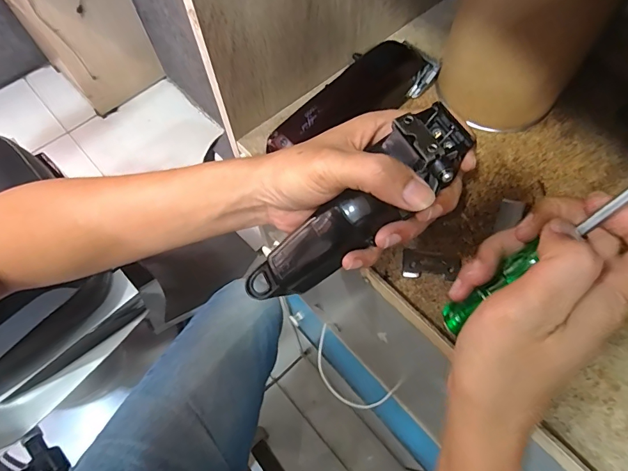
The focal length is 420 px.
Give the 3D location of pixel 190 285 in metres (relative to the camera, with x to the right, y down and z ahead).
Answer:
(-0.314, 0.126, 1.068)

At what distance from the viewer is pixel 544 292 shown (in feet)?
0.605

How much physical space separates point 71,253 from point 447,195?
0.287m

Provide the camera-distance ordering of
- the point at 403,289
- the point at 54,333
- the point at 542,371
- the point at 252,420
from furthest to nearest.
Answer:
the point at 54,333 > the point at 252,420 > the point at 403,289 > the point at 542,371

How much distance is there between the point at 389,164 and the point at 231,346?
0.476 m

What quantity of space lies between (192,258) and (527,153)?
0.892 metres

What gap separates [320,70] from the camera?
0.377 m

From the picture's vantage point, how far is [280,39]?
0.316 metres

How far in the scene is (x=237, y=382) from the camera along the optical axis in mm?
602

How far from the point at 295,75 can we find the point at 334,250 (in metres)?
0.169

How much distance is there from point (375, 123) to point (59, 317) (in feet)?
2.013

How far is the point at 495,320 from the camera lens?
19.3 centimetres

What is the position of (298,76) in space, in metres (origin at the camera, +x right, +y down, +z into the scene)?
(-0.013, -0.137, 0.360)

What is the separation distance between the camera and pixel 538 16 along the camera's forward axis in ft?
0.875

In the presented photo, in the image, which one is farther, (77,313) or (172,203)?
(77,313)

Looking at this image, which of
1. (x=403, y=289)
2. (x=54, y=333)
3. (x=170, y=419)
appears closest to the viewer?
(x=403, y=289)

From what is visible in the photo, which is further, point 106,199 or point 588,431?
point 106,199

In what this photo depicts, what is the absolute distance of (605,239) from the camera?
219mm

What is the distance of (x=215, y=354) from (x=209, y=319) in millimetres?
73

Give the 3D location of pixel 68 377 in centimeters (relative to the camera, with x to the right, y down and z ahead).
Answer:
(-39.9, 23.0, 67.9)

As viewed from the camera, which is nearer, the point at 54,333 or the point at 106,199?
the point at 106,199

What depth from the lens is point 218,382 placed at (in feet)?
1.918

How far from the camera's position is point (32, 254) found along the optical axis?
0.331m
